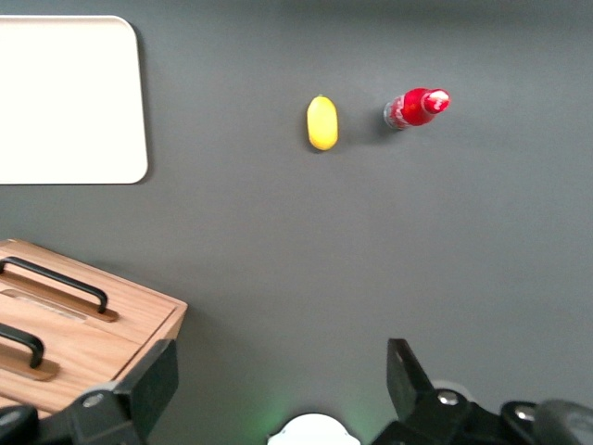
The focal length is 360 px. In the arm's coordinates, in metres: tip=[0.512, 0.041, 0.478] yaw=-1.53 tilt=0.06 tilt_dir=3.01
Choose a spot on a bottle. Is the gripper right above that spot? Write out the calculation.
Bottle: at (417, 107)
Spot straight below the gripper: (298, 202)
Gap right in the picture ~ 0.157 m
Gap up in the picture ~ 0.139 m
Picture right, in the arm's axes = (cos(yaw), sin(yaw)) = (cos(-1.53), sin(-1.53)) = (0.041, -0.999)
Picture up, in the arm's axes = (-sin(yaw), cos(yaw)) = (0.999, 0.041)
Move = gap right * picture right + gap up * picture up = 0.157 * (0.041, -0.999) + 0.139 * (0.999, 0.041) = (0.145, -0.151) m
Target = tip + move = (0.512, 0.041) + (0.145, -0.151) = (0.657, -0.110) m
Distance to move = sqrt(0.145**2 + (-0.151)**2) = 0.209 m
Lined up (within 0.02 m)? 0.209 >= 0.02, so no
